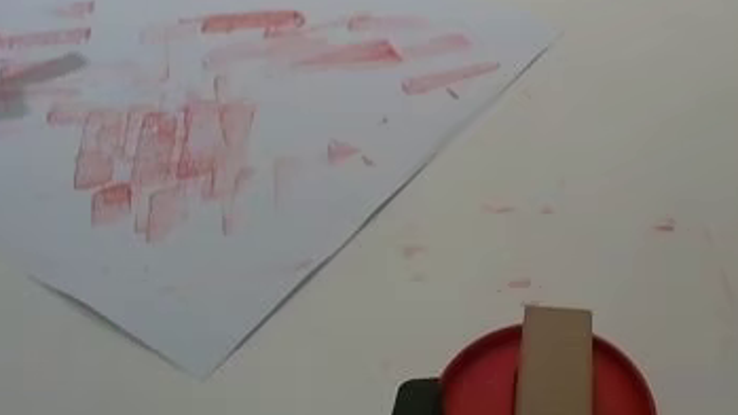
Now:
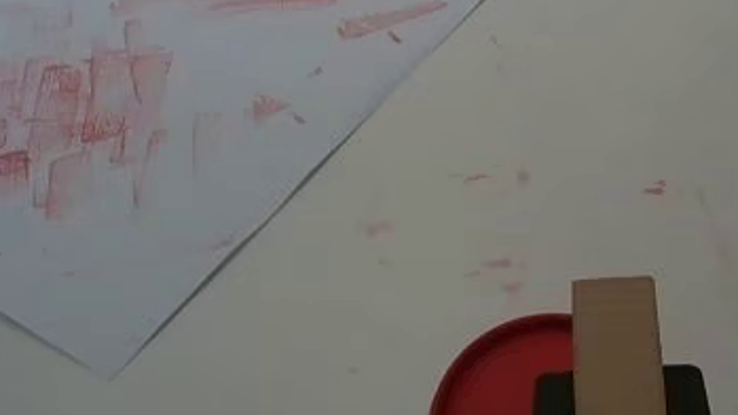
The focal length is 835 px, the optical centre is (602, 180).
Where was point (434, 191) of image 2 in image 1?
[488, 226]
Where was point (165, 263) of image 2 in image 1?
[251, 282]
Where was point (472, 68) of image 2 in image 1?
[521, 122]
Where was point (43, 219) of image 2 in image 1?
[144, 242]
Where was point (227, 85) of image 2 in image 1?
[304, 132]
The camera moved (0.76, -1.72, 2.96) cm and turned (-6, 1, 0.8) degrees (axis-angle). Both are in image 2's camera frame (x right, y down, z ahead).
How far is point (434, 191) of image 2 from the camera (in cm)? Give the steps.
Same point in image 1: (488, 226)
Lens distortion: small
Without the rotation = (488, 226) rotated by (6, -1, -0.8) degrees = (473, 140)
Shift in y = 140 − 191 = -51 px
Pixels from centre = 140 − 180 = -40 px
Depth = (focal length × move down − pixels from centre × move ahead) / shift = (835 × (-1.72) − (-40) × 2.96) / (-51) = (-1436.2 − (-118.4)) / (-51) = -1317.8 / (-51) = 25.8 cm
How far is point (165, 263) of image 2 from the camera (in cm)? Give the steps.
Same point in image 1: (251, 282)
Lens distortion: small
Without the rotation = (251, 282) rotated by (6, -1, -0.8) degrees = (237, 199)
Shift in x = 237 − 165 = 72 px
Pixels from centre = 237 − 602 = -365 px
Depth = (focal length × move right − pixels from centre × move ahead) / shift = (835 × 0.76 − (-365) × 2.96) / 72 = (634.6 − (-1080.4)) / 72 = 1715 / 72 = 23.8 cm
